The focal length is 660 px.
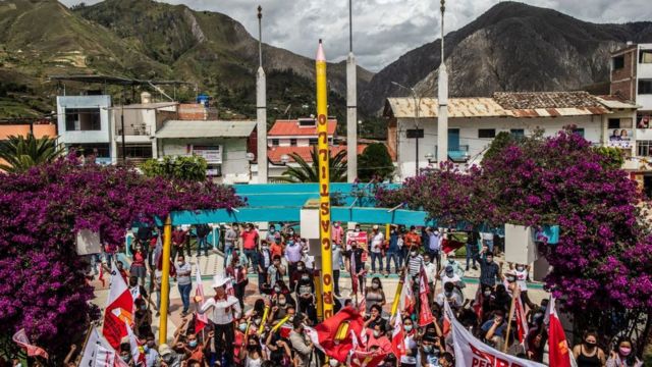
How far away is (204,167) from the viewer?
126 ft

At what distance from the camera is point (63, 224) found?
10438mm

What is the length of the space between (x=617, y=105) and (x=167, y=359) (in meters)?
45.7

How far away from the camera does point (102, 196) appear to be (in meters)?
11.4

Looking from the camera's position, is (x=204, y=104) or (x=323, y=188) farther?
(x=204, y=104)

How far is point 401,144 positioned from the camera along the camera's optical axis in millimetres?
50031

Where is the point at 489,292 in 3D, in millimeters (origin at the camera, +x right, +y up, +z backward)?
(2926, -1941, -11750)

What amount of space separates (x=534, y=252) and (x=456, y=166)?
3.38 m

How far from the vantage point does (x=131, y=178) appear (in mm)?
12141

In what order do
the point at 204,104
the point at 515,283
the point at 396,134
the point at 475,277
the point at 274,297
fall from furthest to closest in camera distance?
the point at 204,104 > the point at 396,134 > the point at 475,277 > the point at 274,297 > the point at 515,283

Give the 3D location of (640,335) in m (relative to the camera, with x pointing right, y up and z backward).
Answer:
(5.19, -2.52, -10.84)

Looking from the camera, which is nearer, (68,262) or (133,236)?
(68,262)

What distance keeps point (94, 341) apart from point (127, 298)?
197 cm

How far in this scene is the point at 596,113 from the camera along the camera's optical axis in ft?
157

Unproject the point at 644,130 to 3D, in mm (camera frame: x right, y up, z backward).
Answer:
(23560, 3883, -48594)

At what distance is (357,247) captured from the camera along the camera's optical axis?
16.3 m

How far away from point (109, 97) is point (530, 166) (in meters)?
42.5

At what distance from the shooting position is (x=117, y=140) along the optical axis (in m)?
48.5

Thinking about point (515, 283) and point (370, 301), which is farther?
point (370, 301)

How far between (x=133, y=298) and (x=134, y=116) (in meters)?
39.6

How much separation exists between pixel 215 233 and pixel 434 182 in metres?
12.0

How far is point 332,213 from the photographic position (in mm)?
12898

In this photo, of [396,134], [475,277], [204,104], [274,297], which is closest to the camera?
[274,297]
